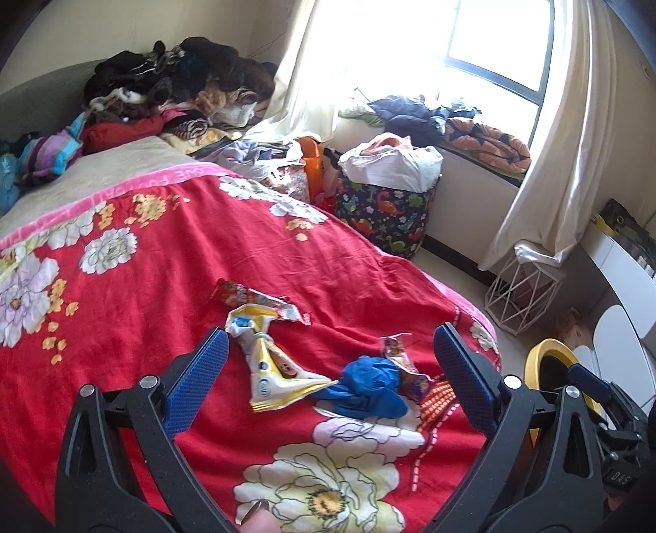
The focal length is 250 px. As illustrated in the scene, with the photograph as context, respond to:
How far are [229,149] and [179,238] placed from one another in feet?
3.428

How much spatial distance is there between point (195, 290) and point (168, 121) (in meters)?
1.462

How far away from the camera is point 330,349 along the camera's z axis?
251 mm

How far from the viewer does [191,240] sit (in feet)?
1.047

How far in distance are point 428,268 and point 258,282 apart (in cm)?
128.2

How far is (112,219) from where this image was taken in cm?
31.8

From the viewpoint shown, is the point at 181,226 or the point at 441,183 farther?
the point at 441,183

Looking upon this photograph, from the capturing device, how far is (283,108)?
1418 mm

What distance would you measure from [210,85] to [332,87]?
31.55 inches

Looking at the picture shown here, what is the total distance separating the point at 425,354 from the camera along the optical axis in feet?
0.891

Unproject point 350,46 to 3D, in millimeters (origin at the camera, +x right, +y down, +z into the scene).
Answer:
(172, -1610, 1375)

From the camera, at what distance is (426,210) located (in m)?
1.185

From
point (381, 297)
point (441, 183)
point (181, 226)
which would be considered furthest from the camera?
point (441, 183)

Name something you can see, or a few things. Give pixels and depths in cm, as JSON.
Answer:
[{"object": "crumpled yellow-and-white foil wrapper", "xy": [272, 369], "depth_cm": 18.1}, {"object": "red floral blanket", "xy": [143, 287], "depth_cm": 24.3}, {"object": "small purple candy wrapper", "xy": [404, 361], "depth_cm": 24.5}, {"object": "scrunched blue plastic glove", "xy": [364, 388], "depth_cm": 20.1}, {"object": "long red printed wrapper", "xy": [258, 299], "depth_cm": 24.6}]

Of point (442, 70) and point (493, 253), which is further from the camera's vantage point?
point (442, 70)

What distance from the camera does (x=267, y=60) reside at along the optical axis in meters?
1.531

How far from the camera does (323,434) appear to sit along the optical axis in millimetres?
161

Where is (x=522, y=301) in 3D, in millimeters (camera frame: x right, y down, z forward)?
(1129, 231, 1132)
